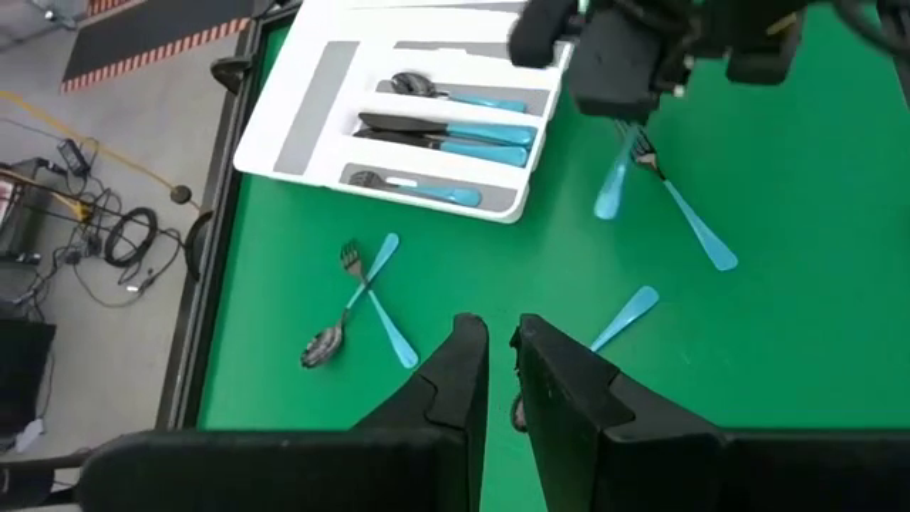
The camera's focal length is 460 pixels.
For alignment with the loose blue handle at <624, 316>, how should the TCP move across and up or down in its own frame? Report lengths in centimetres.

right 13.1, down 12.3

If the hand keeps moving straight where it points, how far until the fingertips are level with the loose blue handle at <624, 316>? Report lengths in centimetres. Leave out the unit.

25.7

